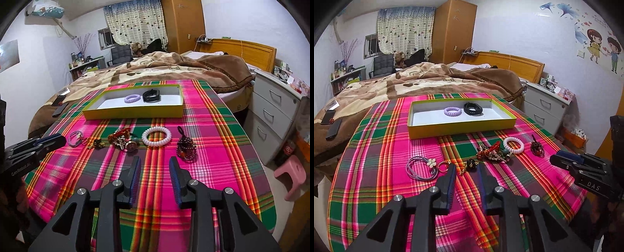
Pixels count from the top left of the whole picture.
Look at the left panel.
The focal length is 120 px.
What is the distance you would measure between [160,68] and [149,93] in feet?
2.565

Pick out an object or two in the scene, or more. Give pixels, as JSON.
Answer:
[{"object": "white coil bracelet", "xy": [156, 137]}]

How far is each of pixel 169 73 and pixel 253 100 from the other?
66.3 cm

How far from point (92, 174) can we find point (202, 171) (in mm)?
180

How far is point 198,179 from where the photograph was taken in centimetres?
15.3

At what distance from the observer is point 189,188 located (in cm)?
7.4

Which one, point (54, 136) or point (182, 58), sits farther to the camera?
point (182, 58)

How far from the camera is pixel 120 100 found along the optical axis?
0.389m

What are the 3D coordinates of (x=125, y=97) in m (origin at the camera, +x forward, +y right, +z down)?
(0.382, -0.095, -0.108)

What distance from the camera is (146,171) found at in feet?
0.573

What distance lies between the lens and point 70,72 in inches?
73.54

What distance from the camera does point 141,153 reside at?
0.669 feet

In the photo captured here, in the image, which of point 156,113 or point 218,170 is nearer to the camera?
point 218,170

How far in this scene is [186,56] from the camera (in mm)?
1357

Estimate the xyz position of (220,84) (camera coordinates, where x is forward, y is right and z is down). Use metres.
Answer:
(0.633, 0.421, -0.290)

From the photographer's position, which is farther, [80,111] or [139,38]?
[139,38]

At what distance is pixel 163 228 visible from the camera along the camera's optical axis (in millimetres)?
104

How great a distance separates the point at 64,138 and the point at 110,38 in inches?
115.09
